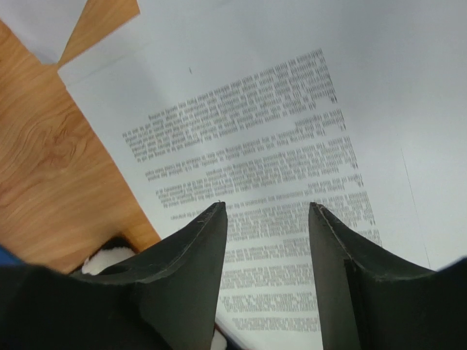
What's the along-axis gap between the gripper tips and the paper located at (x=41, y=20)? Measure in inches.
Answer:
5.2 in
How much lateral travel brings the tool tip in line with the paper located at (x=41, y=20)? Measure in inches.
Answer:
left 6.0 in
